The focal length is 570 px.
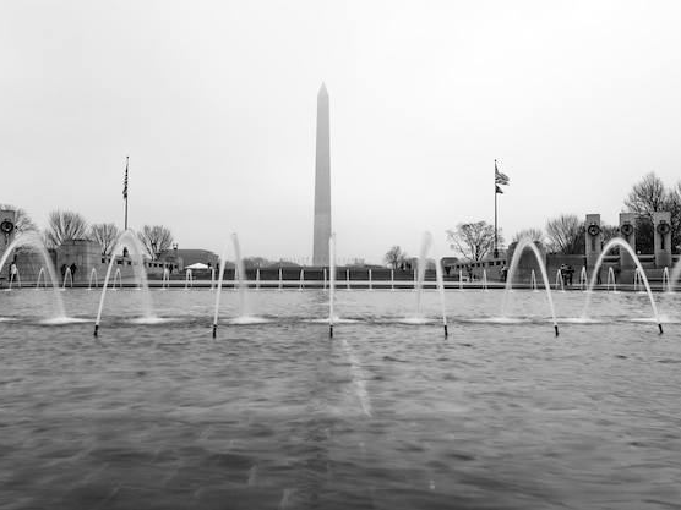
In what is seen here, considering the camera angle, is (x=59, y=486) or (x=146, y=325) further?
(x=146, y=325)

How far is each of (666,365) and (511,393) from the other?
3095 mm

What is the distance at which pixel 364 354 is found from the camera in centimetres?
824

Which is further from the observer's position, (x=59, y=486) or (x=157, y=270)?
(x=157, y=270)

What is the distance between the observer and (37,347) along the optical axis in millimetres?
8643

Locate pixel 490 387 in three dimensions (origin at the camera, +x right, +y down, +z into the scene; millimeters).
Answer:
(1565, 1381, 5913)

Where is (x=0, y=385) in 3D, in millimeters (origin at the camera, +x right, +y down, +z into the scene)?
(-3488, 1345, 5793)

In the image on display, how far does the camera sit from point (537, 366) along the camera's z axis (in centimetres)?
725

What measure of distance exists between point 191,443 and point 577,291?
33251 millimetres

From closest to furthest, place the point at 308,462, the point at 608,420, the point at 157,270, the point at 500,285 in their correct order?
the point at 308,462 < the point at 608,420 < the point at 500,285 < the point at 157,270

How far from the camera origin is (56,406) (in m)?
4.95

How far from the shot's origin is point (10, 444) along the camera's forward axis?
3861 millimetres

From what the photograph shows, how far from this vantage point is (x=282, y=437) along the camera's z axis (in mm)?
4076

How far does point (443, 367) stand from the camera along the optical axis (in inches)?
278

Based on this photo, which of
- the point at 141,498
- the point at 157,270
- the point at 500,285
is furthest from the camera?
the point at 157,270

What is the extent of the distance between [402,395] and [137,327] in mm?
8035

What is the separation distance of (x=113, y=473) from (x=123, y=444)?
1.89ft

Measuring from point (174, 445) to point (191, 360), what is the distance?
382 cm

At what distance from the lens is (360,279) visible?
51508 millimetres

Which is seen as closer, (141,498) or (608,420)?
(141,498)

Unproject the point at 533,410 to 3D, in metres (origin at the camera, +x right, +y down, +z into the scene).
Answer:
(1.67, 1.35, 4.92)

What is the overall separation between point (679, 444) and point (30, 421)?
4.84 metres

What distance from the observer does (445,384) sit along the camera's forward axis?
19.7ft
